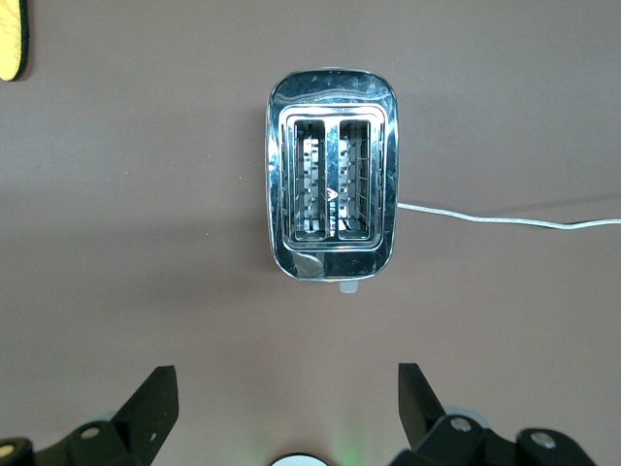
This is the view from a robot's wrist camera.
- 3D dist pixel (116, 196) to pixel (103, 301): 7in.
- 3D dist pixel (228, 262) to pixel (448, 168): 16in.
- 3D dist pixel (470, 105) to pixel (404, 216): 8in.
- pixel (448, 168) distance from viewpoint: 24in.
